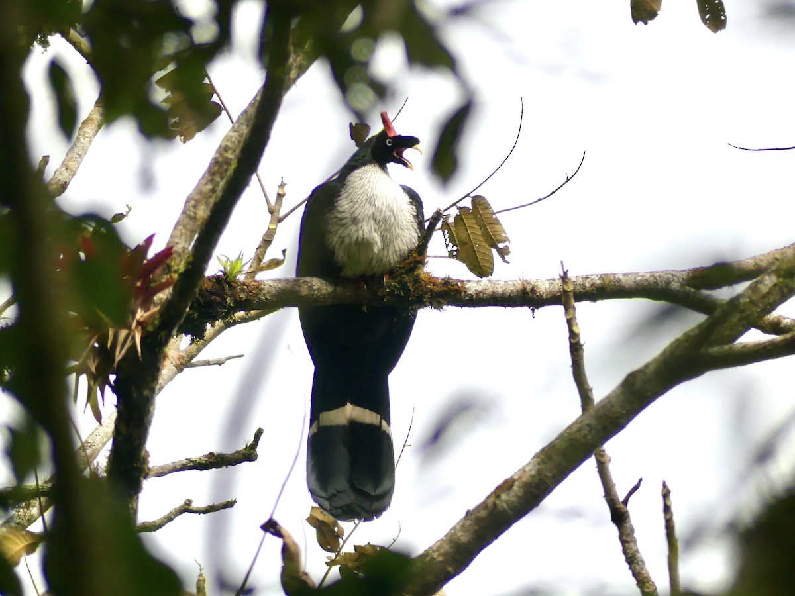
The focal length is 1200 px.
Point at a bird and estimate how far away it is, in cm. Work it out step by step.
Location: (356, 334)
Edges: (343, 519), (381, 112)
Span in the image = sqrt((381 - 343)**2 + (519 - 112)**2) = 409 px
Physical span ~ 78.0 cm
Depth = focal length * physical span / span in the image = 1200 * 78.0 / 409 = 228.9 cm
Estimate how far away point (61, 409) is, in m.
0.99
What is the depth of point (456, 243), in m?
2.02
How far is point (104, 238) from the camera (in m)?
1.16
